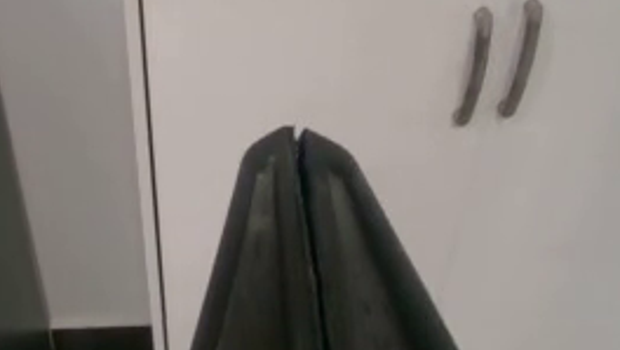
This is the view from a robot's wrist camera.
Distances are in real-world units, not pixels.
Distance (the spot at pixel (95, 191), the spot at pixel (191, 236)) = 352 millimeters
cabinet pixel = (306, 15)
